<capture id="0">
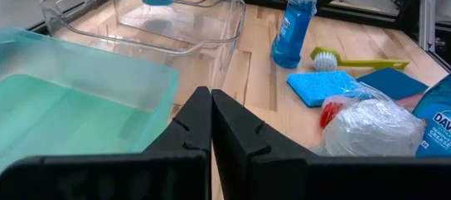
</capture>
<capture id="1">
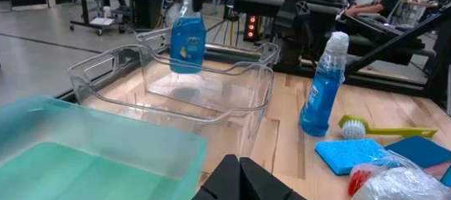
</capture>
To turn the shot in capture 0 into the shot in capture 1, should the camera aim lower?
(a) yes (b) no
b
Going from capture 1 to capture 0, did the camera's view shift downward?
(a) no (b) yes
b
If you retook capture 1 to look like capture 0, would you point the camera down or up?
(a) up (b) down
b
